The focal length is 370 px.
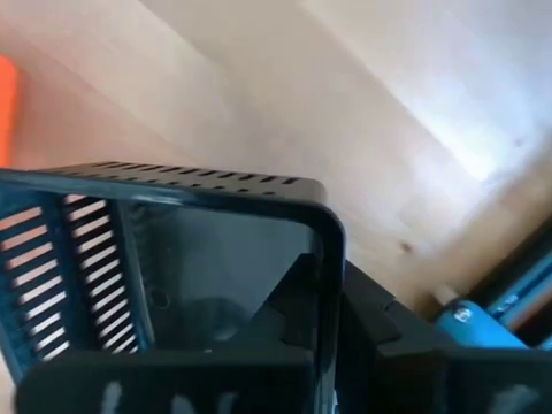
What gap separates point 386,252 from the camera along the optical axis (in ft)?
0.76

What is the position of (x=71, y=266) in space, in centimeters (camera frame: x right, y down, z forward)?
(-8.2, 2.4, 15.1)

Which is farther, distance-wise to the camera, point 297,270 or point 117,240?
point 117,240

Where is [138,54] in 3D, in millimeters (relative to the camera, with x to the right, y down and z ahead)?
(-66, -73, 181)

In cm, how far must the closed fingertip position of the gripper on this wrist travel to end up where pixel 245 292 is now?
6.4

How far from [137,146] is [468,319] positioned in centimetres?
21.8

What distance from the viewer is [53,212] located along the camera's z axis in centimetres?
14.1

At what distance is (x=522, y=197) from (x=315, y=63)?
150 millimetres

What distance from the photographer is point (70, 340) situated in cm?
15.2

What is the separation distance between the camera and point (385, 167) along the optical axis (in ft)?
0.69

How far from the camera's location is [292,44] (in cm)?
18.4

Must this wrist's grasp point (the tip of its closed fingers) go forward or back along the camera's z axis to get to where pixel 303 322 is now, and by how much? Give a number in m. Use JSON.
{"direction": "back", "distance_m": 0.045}

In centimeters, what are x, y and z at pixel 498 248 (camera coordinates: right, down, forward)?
(14.3, 2.7, 23.6)

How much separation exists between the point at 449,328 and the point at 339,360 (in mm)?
181

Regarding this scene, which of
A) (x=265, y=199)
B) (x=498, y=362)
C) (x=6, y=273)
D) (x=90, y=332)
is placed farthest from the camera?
(x=90, y=332)

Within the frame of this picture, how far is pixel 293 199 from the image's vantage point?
83 millimetres

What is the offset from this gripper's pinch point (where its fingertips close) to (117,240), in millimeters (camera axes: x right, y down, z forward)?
(-82, -4, 56)

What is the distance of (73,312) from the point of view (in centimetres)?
15.3

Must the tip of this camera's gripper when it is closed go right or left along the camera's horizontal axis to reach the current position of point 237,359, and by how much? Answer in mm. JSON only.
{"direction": "left", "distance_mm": 17}

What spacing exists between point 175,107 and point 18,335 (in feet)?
0.39

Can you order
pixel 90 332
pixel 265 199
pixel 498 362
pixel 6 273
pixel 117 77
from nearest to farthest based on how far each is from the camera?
1. pixel 498 362
2. pixel 265 199
3. pixel 6 273
4. pixel 90 332
5. pixel 117 77

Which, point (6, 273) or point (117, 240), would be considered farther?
point (117, 240)

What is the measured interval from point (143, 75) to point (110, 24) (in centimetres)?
2.6

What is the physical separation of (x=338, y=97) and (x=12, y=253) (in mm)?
158

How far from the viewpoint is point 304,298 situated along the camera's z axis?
7.3cm

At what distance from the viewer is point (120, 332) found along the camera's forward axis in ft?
0.58

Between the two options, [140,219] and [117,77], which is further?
[117,77]
